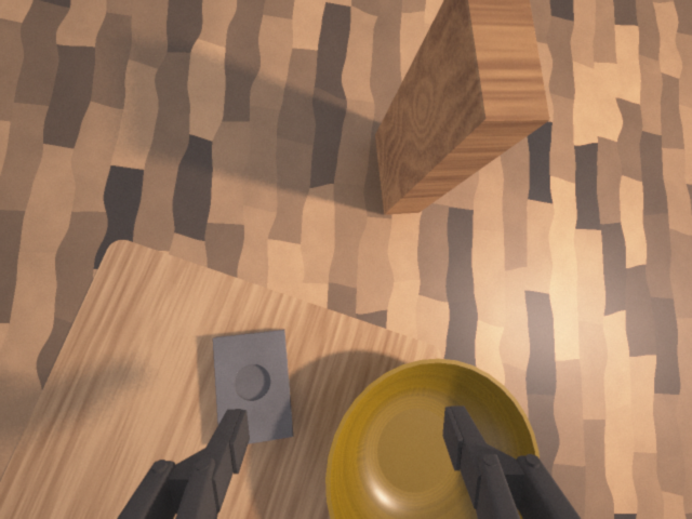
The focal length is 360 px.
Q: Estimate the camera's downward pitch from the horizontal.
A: 78 deg.
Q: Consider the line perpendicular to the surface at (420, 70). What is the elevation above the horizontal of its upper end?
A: 0 deg.
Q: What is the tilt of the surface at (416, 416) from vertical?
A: 90 deg.
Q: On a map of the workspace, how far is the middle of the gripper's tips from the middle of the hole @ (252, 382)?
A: 5 centimetres.
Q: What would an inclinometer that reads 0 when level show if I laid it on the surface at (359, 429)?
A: 42 deg.
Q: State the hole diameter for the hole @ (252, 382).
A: 3 centimetres.
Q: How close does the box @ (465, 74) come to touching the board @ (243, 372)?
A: 13 centimetres.
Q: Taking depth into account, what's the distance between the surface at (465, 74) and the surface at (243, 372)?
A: 25 centimetres.
